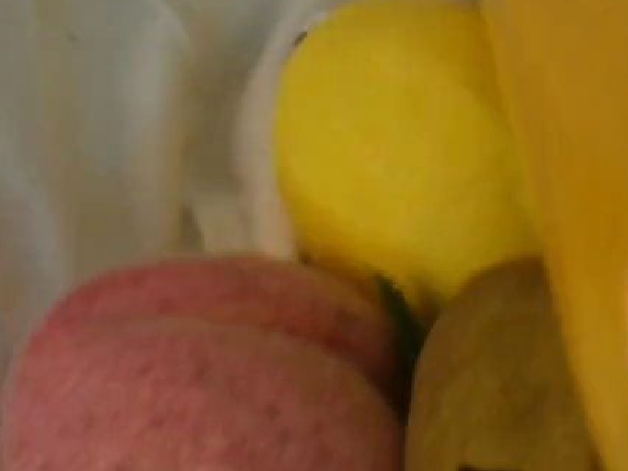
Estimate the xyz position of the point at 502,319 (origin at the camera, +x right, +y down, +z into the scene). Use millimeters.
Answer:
(31, 14, 217)

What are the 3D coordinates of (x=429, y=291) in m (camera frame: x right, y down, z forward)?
(0.021, 0.010, 0.243)

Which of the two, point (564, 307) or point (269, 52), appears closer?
point (564, 307)

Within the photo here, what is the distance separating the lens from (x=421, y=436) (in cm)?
22.3

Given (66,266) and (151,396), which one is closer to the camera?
(151,396)

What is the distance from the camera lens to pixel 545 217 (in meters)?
0.197

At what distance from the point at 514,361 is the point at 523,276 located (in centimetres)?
1.6

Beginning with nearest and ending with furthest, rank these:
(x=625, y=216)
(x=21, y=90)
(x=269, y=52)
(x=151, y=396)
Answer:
1. (x=625, y=216)
2. (x=151, y=396)
3. (x=21, y=90)
4. (x=269, y=52)

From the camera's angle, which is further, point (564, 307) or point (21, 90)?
point (21, 90)

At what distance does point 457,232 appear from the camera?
242 millimetres

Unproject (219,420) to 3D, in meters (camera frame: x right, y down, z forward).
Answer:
(-0.015, 0.030, 0.216)

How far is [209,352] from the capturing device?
222mm

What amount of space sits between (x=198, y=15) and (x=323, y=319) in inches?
3.87

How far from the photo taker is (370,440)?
0.223m

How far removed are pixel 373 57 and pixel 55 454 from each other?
3.83 inches

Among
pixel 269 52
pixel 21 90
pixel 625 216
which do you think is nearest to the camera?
pixel 625 216

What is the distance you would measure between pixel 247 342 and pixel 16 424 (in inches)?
1.73

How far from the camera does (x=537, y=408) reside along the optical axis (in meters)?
0.209

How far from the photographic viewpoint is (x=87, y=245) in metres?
0.280

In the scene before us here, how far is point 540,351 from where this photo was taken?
211 mm

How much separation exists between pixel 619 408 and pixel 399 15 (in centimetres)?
10.9

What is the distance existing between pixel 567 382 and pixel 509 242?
1.52 inches

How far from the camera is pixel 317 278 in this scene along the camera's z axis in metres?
0.244
